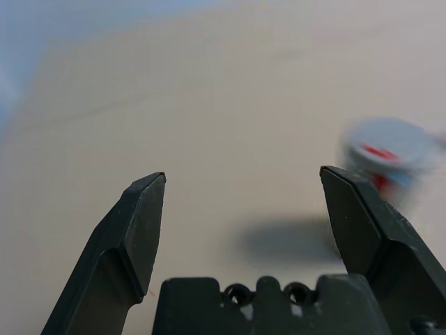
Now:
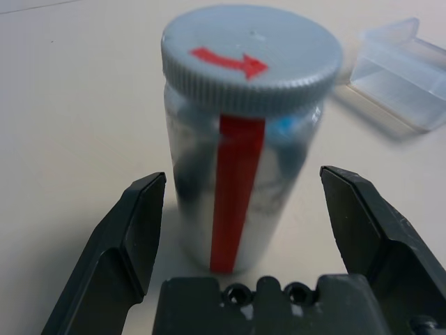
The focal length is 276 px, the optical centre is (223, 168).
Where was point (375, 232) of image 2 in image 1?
on the gripper
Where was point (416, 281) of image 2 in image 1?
on the gripper
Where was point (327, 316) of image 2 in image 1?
on the gripper
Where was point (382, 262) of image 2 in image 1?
on the gripper
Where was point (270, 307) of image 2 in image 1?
on the gripper
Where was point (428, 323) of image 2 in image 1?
on the gripper
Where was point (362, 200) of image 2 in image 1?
on the gripper
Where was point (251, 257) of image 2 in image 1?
hidden
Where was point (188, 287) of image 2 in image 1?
on the gripper
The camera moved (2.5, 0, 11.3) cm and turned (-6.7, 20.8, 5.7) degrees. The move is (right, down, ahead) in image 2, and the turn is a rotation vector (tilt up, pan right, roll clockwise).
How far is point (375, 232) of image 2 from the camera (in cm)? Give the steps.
In image 1: it moves with the camera, so can't triangulate
Depth by eye ~ 8.0 cm
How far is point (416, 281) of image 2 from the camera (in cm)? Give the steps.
In image 1: it moves with the camera, so can't triangulate
Depth by eye ~ 7.0 cm
